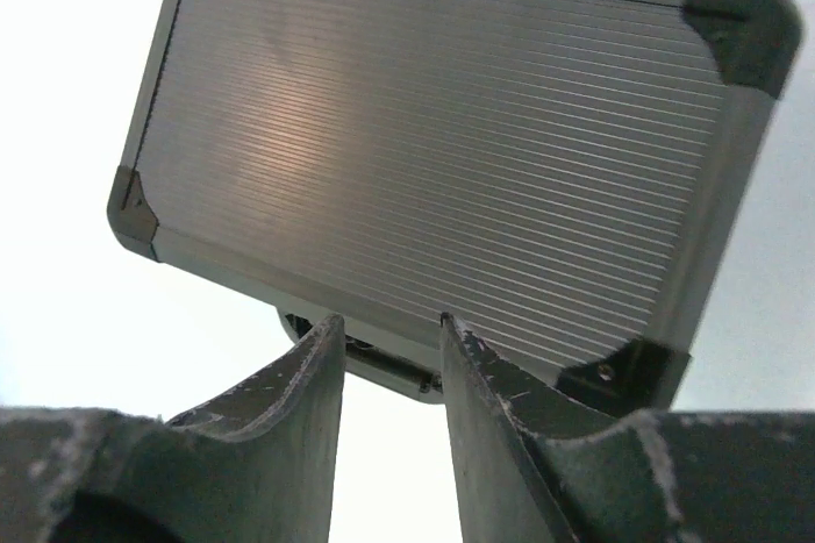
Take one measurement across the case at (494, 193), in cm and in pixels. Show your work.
Real size: about 34.1 cm
Opposite edges: (112, 193), (742, 193)
Size in the image = 742 - 112 = 630 px
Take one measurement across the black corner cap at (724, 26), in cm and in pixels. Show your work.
Real size: about 4.5 cm
Opposite edges: (683, 14), (796, 47)
Size in the image = sqrt((796 - 683)^2 + (47 - 14)^2) = 118 px
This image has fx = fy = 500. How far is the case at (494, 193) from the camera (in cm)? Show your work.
Depth = focal length * real size / size in the image = 500 * 34.1 / 630 = 27.1 cm
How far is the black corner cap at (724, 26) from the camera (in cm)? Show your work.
Depth = focal length * real size / size in the image = 500 * 4.5 / 118 = 19.1 cm
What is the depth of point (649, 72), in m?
0.21
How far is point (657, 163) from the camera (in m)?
0.22
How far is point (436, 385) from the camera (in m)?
0.34
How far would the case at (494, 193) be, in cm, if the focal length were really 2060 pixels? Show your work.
Depth = focal length * real size / size in the image = 2060 * 34.1 / 630 = 111.5 cm
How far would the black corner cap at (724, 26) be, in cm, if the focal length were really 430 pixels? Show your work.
Depth = focal length * real size / size in the image = 430 * 4.5 / 118 = 16.4 cm
